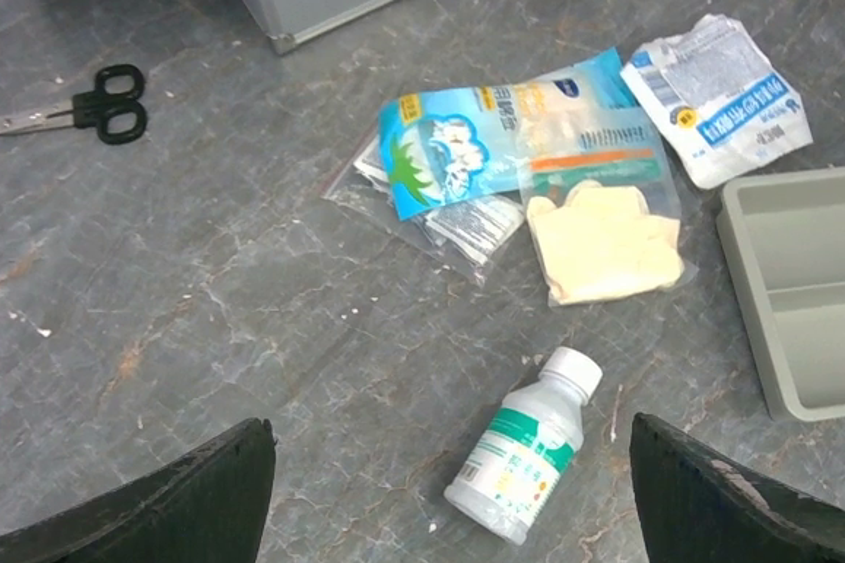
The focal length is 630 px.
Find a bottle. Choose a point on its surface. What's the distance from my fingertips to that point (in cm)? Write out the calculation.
Where the fingertips would meet: pixel (449, 431), depth ≈ 14.9 cm
Bottle: pixel (523, 464), depth ≈ 30.1 cm
Ahead = object depth − fingertip depth = 30.1 − 14.9 = 15.2 cm
Right of the fingertips ≈ 3.3 cm
Down from the fingertips ≈ 3.5 cm
Straight-line distance = √(ahead² + right² + down²) = √(15.2² + 3.3² + 3.5²) = 15.9 cm
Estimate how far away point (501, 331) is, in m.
0.370
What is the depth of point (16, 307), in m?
0.377
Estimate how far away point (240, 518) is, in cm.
12.4
